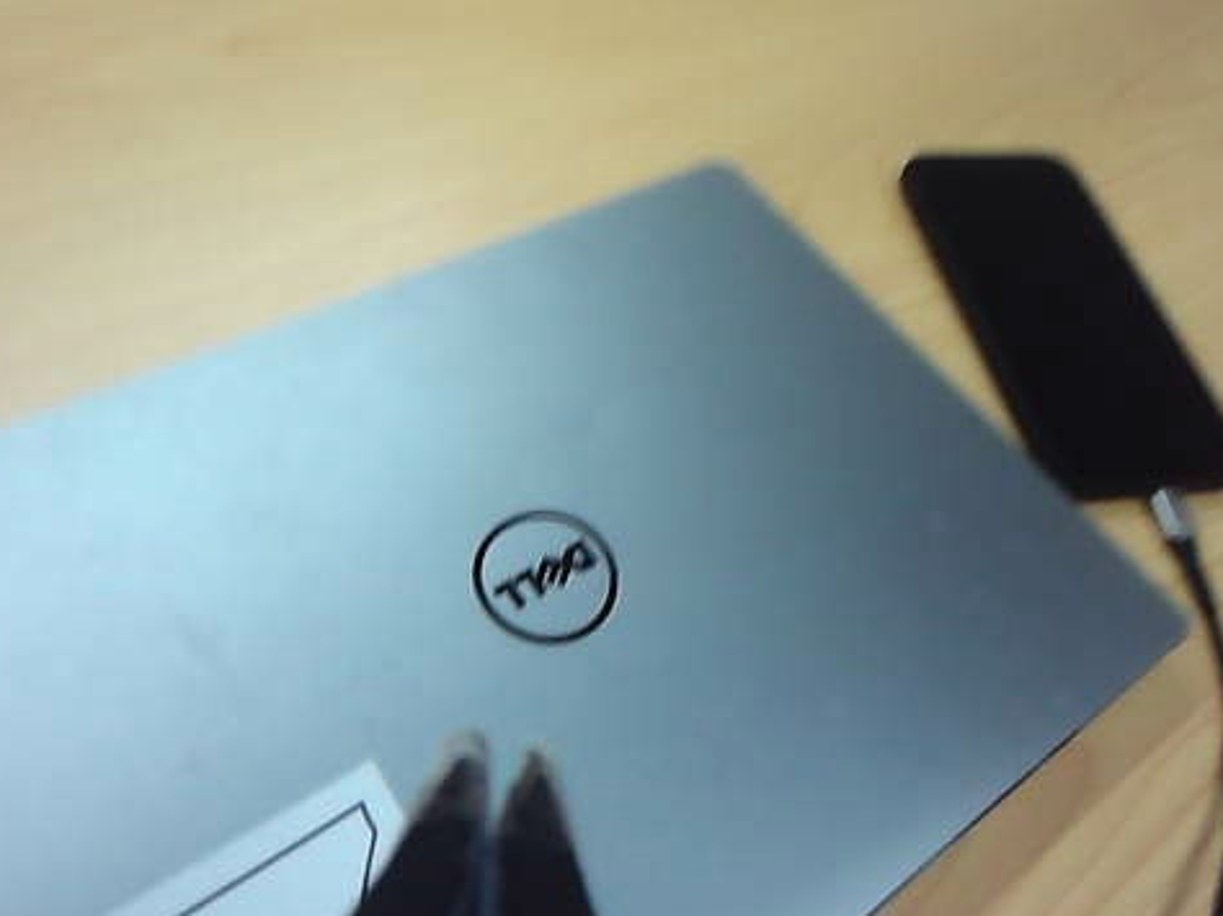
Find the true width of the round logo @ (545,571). 40 mm.
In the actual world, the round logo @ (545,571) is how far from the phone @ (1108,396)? 223 mm.
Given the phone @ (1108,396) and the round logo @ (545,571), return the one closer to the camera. The round logo.
